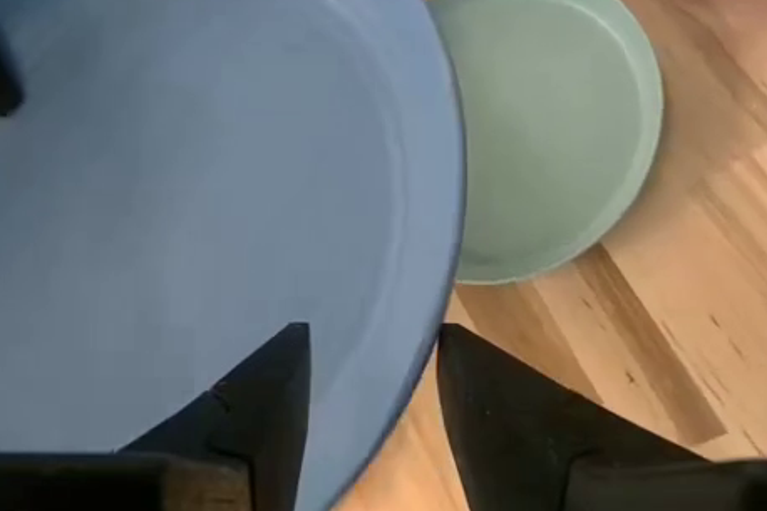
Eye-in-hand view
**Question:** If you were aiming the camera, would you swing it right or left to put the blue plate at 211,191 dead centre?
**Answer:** left

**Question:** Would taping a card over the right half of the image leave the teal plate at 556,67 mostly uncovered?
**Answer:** no

